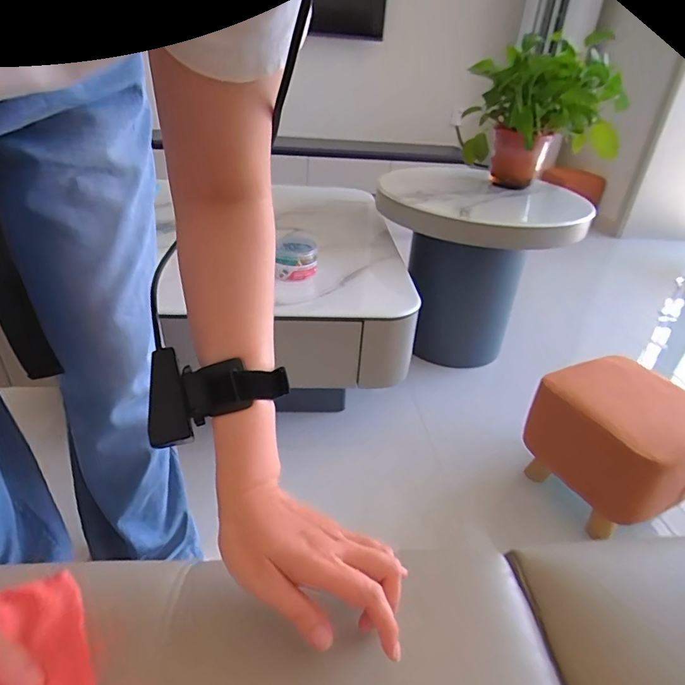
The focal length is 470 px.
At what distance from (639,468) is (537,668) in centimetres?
57.0

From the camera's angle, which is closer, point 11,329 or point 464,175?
point 11,329

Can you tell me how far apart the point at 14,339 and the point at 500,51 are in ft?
8.82

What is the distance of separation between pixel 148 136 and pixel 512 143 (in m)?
0.91

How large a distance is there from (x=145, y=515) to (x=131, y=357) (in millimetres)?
283

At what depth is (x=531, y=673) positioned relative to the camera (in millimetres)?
329

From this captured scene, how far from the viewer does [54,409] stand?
964 mm

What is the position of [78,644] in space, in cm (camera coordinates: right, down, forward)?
(-16.9, 19.3, 30.1)

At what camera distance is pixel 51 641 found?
0.30m

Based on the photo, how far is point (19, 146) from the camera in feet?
1.35

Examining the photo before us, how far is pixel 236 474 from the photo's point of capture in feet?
1.06

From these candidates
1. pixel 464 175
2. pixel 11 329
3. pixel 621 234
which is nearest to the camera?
pixel 11 329

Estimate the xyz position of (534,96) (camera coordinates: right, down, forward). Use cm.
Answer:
(41.2, -52.6, 100.7)

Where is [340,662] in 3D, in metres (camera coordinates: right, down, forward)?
(-0.001, 0.215, 0.317)

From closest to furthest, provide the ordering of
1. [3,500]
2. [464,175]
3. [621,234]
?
[3,500], [464,175], [621,234]

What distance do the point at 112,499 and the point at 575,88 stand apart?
1.19m

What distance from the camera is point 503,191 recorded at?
1.31 m

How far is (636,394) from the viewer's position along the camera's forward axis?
950 mm

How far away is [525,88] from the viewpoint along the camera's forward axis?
1.00 metres

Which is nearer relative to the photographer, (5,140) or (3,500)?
(5,140)

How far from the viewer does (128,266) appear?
49.5cm

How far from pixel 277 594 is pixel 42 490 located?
20.05 inches

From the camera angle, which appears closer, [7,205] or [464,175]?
[7,205]
